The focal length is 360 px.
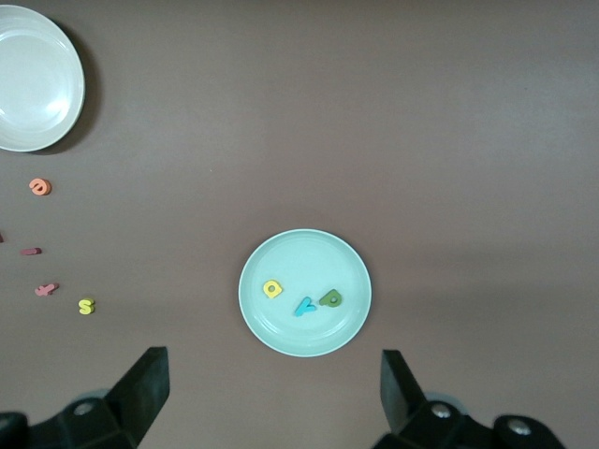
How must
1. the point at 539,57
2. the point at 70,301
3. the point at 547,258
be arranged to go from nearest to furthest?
the point at 539,57
the point at 547,258
the point at 70,301

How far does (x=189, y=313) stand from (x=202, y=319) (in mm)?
23

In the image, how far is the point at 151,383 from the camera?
13.3 cm

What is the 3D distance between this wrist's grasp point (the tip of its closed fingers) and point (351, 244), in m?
0.397

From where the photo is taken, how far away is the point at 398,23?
0.507 m

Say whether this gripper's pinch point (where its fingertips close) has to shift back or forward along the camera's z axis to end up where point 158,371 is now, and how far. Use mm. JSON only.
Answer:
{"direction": "back", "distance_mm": 24}

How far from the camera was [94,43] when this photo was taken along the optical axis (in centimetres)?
52.7

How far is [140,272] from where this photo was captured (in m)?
0.570

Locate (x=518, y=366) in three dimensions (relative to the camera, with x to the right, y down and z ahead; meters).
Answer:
(0.340, 0.220, 0.563)

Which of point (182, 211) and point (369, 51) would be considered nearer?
point (369, 51)

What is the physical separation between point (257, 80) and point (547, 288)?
1.753 feet

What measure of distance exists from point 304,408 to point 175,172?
16.87 inches

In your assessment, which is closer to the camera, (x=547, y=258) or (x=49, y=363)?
(x=547, y=258)

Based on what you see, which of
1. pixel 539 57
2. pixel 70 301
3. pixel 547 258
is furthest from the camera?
pixel 70 301

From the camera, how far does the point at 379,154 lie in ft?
1.743

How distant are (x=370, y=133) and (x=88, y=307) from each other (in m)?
0.514

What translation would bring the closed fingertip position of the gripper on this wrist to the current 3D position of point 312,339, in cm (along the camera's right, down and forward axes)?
(2.7, 11.6, 39.8)

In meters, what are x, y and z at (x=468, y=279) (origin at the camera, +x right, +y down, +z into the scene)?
(0.254, 0.081, 0.550)

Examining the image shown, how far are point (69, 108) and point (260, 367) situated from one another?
49.3cm

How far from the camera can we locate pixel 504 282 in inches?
21.57

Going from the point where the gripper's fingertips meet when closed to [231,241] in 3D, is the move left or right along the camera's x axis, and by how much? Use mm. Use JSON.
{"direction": "left", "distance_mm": 97}

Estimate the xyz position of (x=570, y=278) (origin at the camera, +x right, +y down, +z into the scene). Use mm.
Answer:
(407, 79, 543)

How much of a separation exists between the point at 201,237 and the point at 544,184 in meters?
0.517

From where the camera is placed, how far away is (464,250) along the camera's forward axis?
54.4 cm

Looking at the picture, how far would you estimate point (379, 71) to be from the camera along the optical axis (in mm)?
516

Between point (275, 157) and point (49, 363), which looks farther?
point (49, 363)

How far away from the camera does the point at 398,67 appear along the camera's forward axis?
514mm
